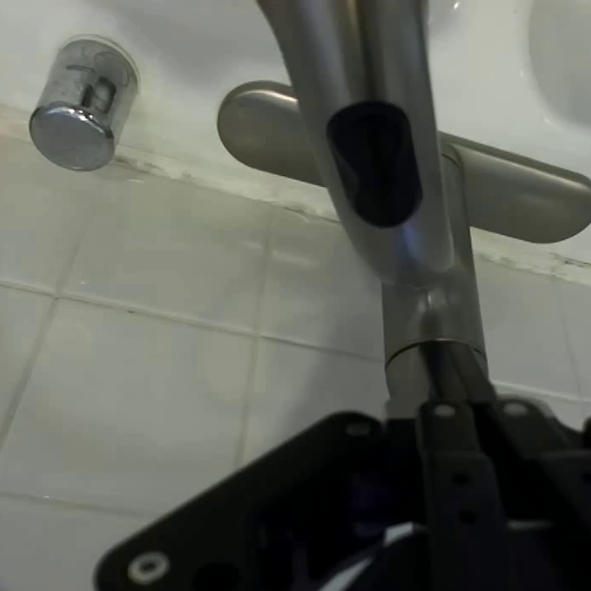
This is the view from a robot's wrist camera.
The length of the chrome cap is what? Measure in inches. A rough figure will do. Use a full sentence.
The span of the chrome cap along its longest direction is 3 inches.

